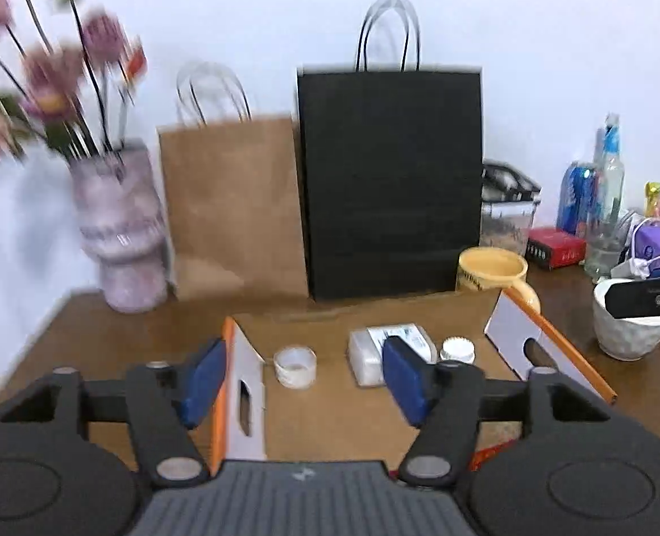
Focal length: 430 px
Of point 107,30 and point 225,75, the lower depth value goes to point 107,30.
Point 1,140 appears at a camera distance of 39.9 cm.
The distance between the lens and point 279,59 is 58.5 cm.
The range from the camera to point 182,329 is 56.7 cm.
